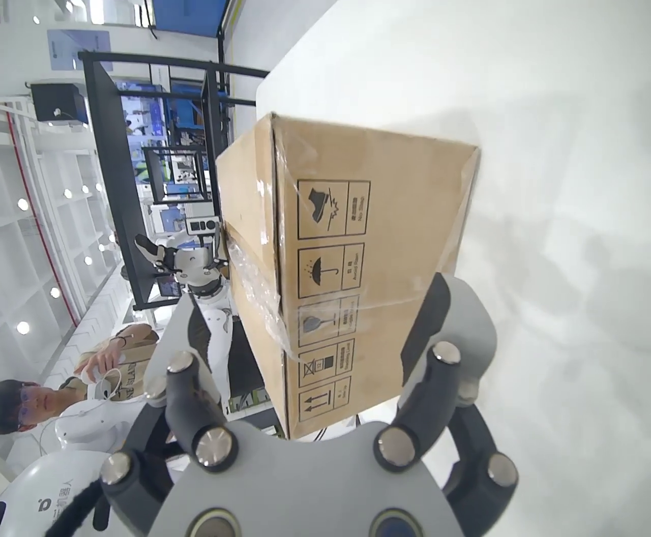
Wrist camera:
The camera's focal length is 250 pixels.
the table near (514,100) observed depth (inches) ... 6.2
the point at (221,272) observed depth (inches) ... 17.8
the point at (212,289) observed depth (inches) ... 18.5
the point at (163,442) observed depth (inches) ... 2.8
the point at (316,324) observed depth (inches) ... 6.9
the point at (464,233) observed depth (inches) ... 8.3
